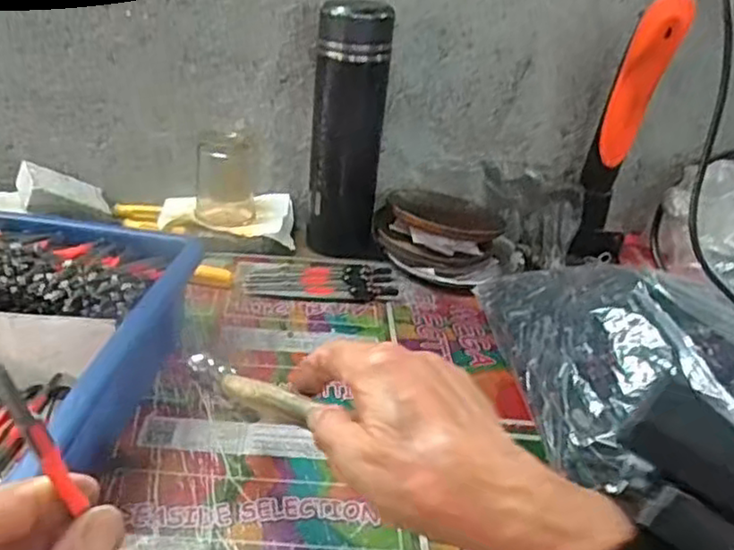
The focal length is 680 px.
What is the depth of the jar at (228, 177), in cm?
67.8
